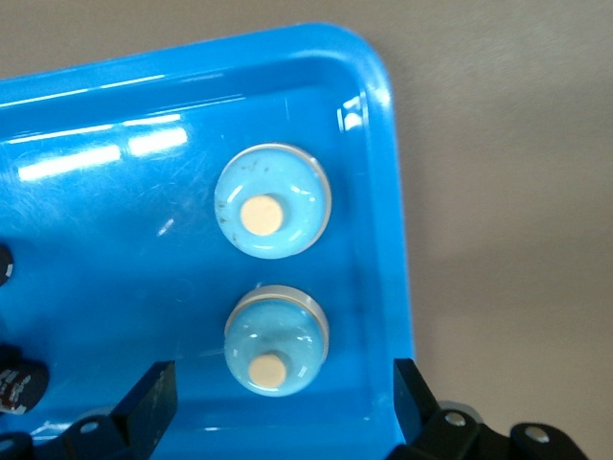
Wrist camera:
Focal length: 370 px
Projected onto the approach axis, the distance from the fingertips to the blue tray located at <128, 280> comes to 7.6 centimeters.
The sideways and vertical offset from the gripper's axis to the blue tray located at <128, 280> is 10.4 centimeters to the left and 2.0 centimeters up.
